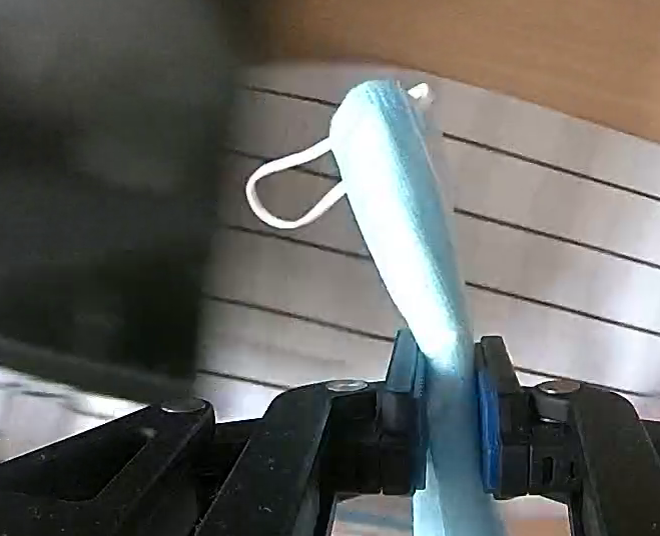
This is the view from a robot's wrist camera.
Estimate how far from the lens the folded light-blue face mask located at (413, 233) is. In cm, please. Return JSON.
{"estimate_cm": 12.3}

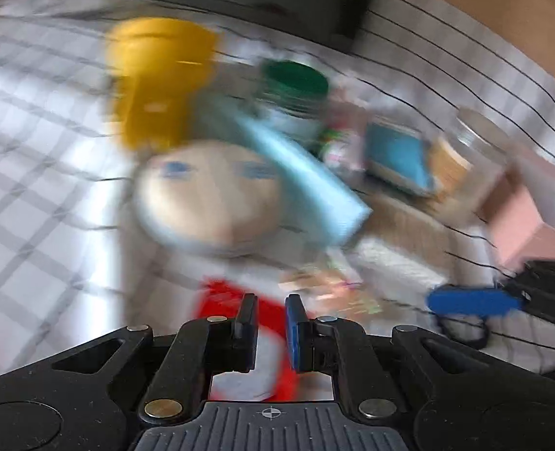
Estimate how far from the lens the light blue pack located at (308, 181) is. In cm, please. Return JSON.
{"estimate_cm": 27.1}

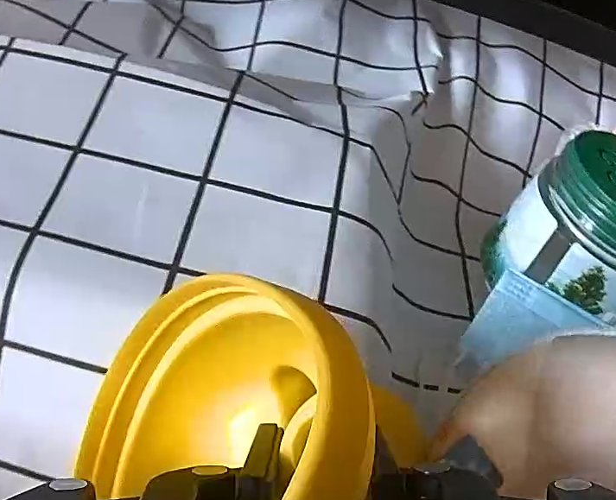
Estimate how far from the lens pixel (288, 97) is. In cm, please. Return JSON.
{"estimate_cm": 27.3}

